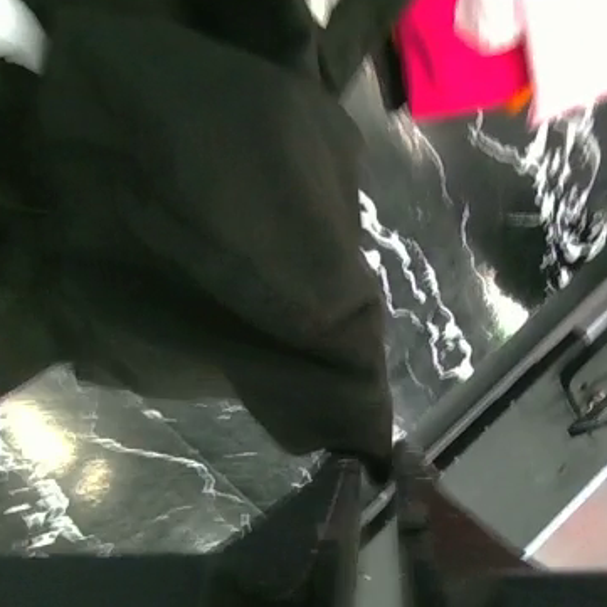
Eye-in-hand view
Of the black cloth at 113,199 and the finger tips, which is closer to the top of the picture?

The black cloth at 113,199

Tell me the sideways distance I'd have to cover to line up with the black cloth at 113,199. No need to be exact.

Left: 81 mm

